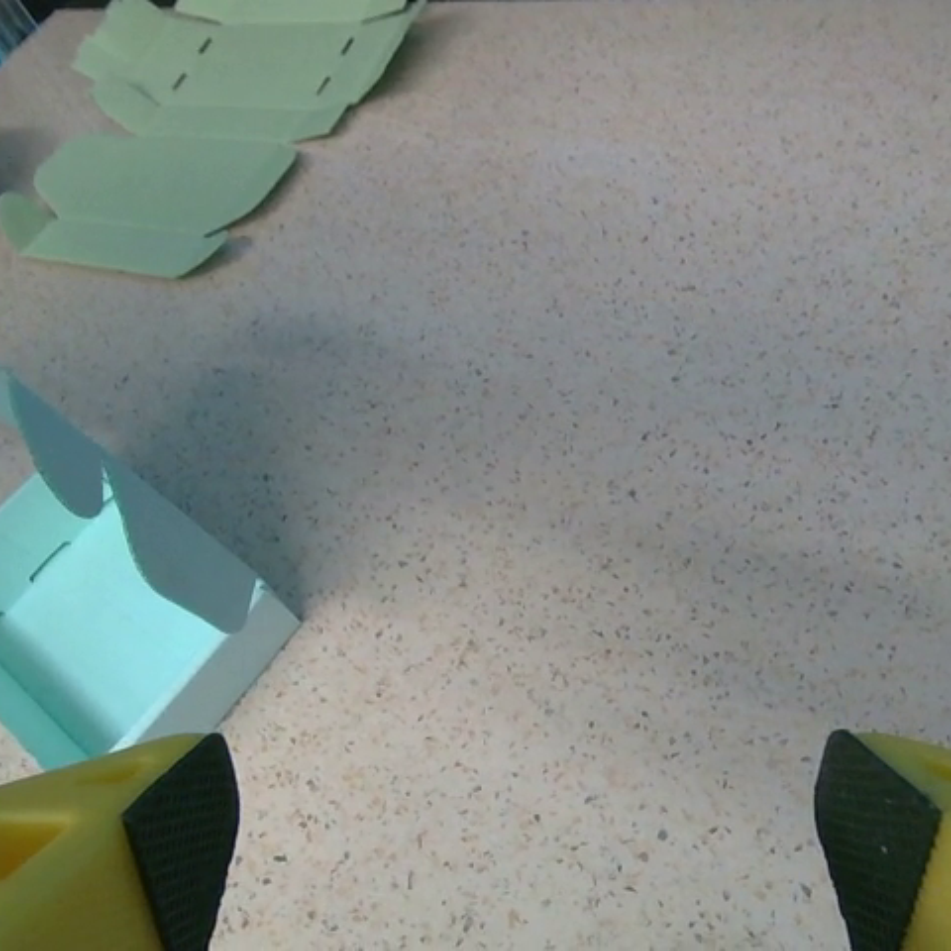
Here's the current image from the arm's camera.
The paper box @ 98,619 is how far from the camera? (Unit: centimetres) Number only.
=> 37.7
Identify whether the paper box is left or right of the gripper in the image.
=> left
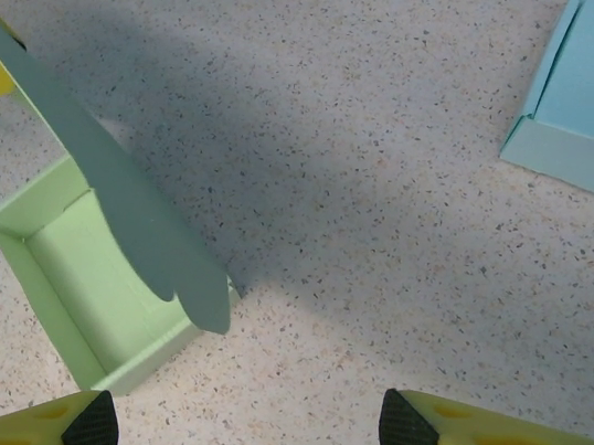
The small light blue box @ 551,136 is how far from the camera? (Unit: centimetres) Number only.
=> 25.1
Identify whether the small light blue box is left or right of the gripper in the image.
=> right
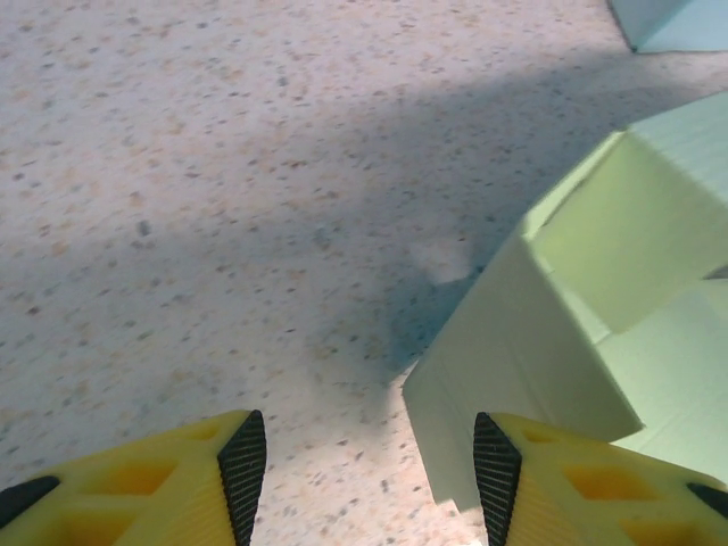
The paper box @ 622,262 is how far from the camera? (Unit: centimetres) Number only.
=> 11.7
Identify whether the paper box @ 622,262 is left or right of the gripper in the image.
=> right
